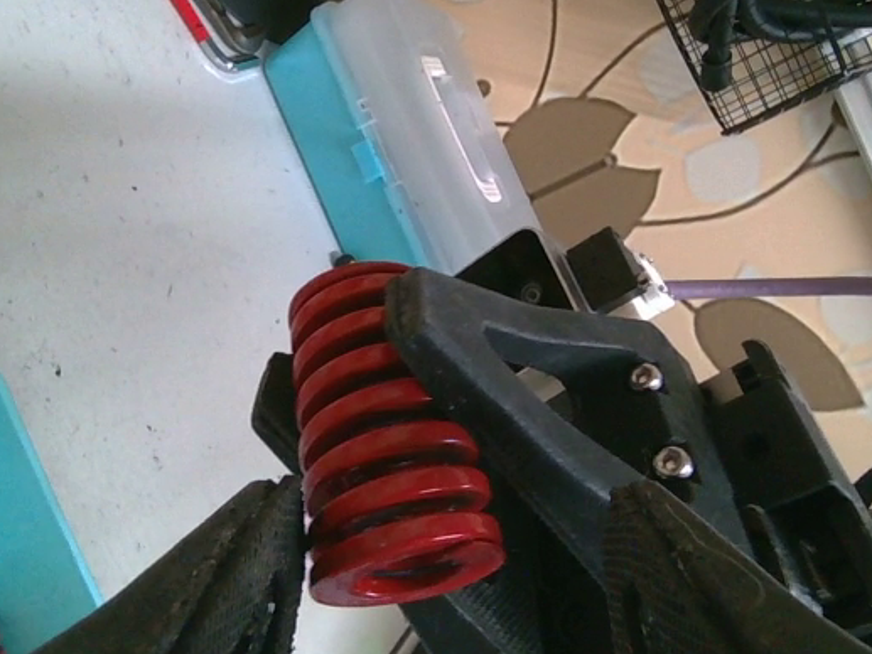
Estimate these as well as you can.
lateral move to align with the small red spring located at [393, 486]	Left 0.010 m.
